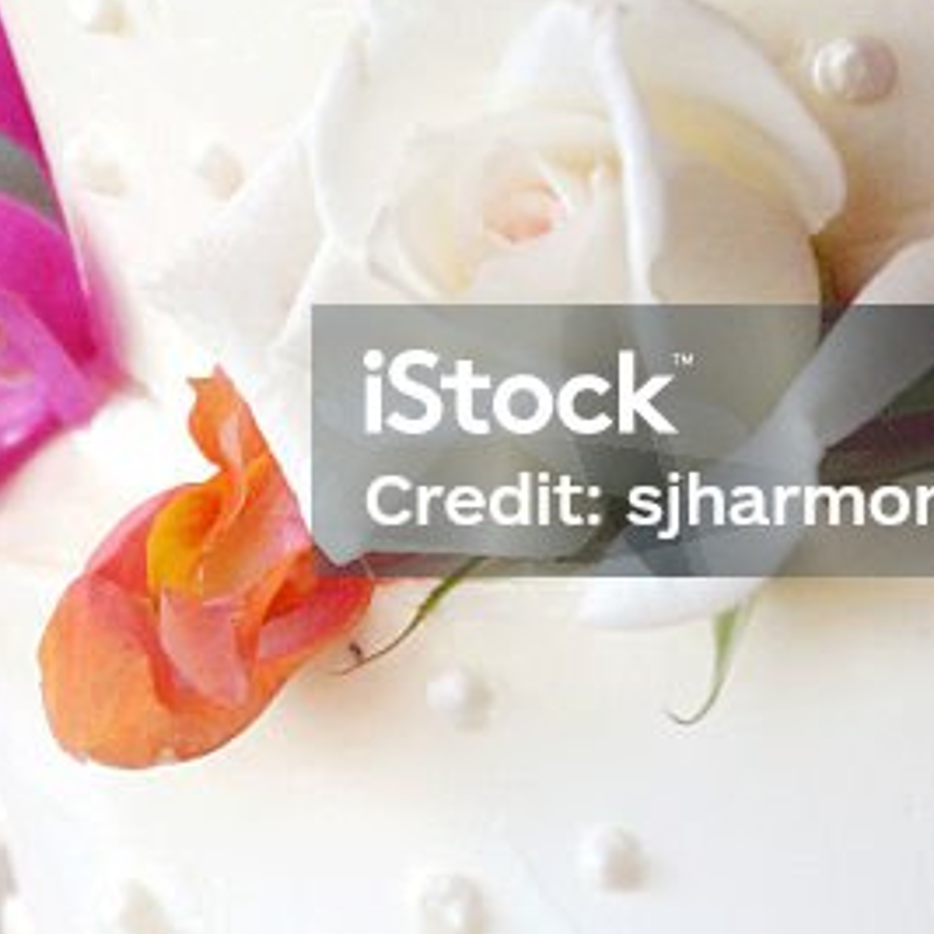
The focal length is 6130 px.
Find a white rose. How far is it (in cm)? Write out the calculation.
Pixel: (519, 169)
Opposite edges: (159, 285), (806, 113)
Size in pixels = sqrt((806 - 159)^2 + (285 - 113)^2) = 669 px
Real size: about 4.8 cm
Distance from the camera = focal length * real size / size in pixels = 6130 * 4.8 / 669 = 44.0 cm
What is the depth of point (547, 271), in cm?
42.9
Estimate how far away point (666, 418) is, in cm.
43.7
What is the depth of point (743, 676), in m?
0.455
